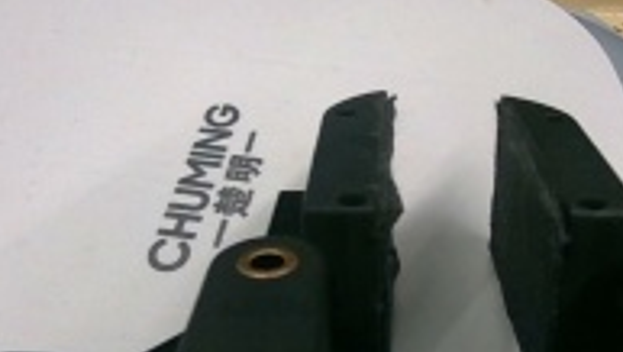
**Question:** Now find how far the lid seen at x=37, y=192 is from the spot at pixel x=514, y=14.
**Answer:** Somewhere around 10.9 cm.

**Question:** What is the distance between the camera and the spot at pixel x=175, y=176?
**Answer:** Around 12.7 cm.

**Question:** Can you tell how far the lid seen at x=37, y=192 is from the camera?
**Answer:** 12.5 cm, roughly.

